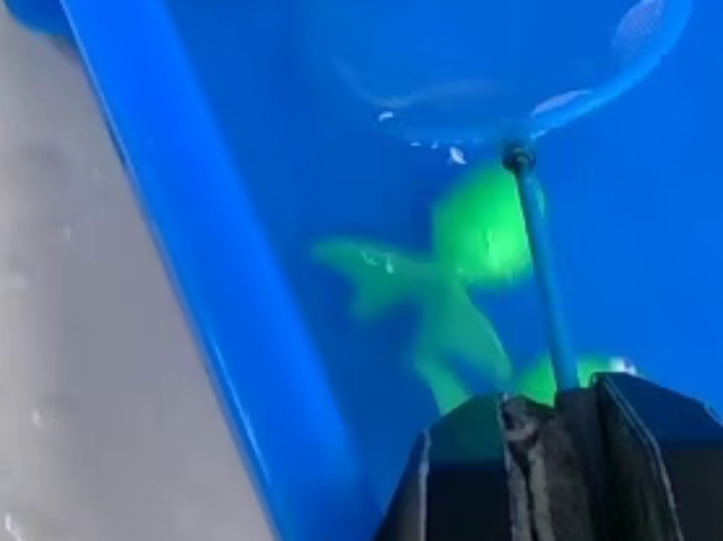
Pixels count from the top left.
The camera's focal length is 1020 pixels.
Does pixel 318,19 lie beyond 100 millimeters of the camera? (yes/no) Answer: yes
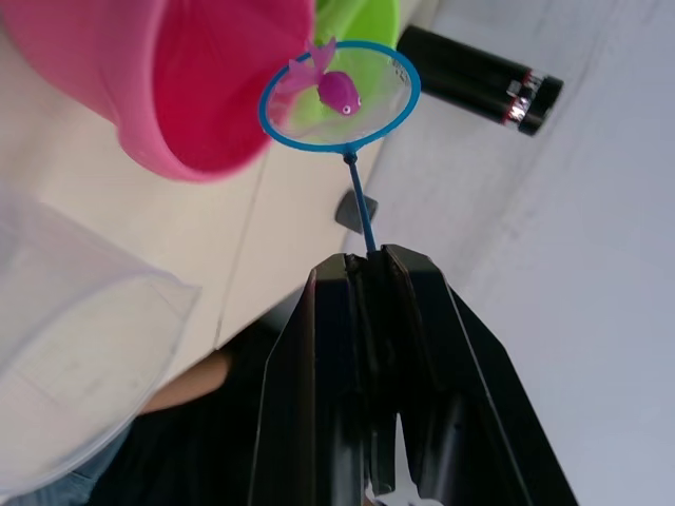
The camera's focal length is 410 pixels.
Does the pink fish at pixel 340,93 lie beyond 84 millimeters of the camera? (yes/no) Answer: yes
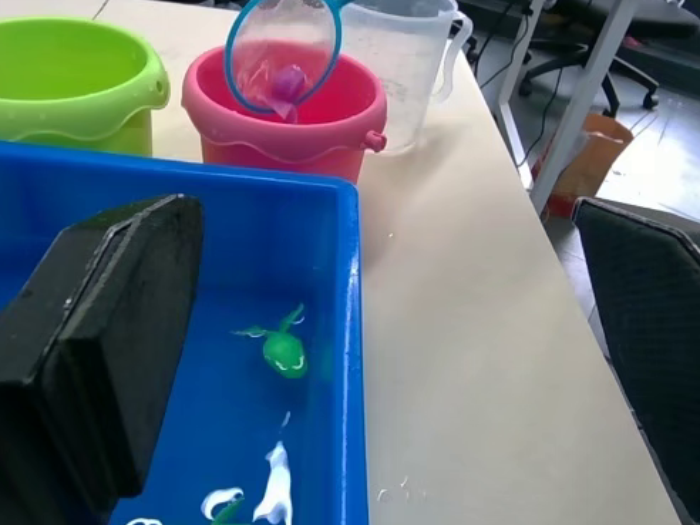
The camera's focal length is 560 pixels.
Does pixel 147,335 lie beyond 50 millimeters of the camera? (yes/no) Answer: yes
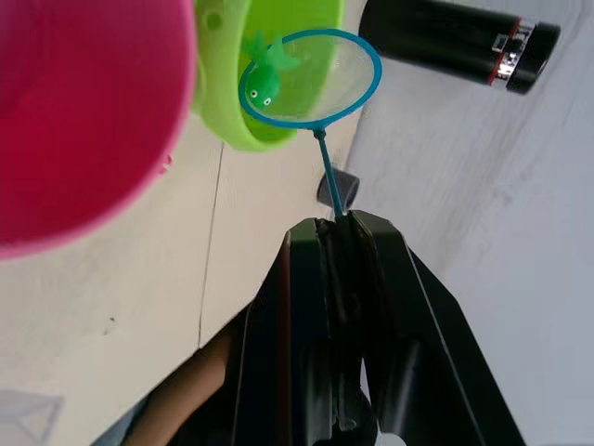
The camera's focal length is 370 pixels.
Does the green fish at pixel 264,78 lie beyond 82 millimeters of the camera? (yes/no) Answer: yes
